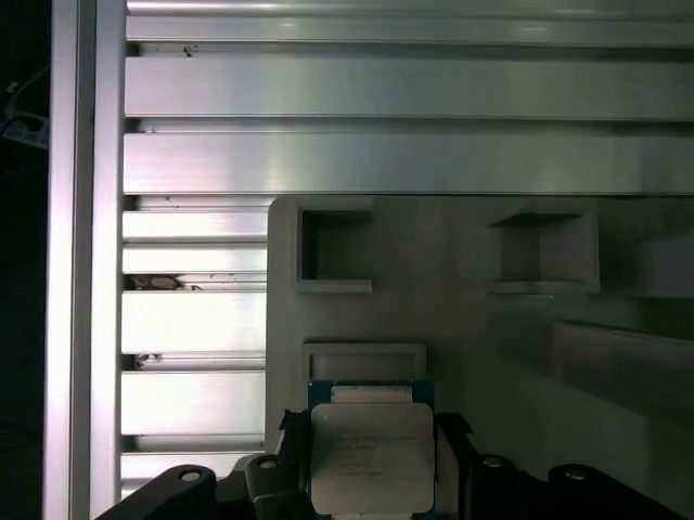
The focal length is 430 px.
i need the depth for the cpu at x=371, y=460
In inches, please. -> around 5.6in
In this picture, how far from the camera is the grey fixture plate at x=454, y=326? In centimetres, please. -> around 21.0cm
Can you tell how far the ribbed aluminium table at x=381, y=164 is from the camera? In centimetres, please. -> around 21.8cm
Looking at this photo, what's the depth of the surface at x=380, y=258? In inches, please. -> around 8.3in
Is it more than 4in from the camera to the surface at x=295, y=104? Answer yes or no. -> yes
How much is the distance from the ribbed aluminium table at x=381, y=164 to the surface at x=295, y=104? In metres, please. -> around 0.053m
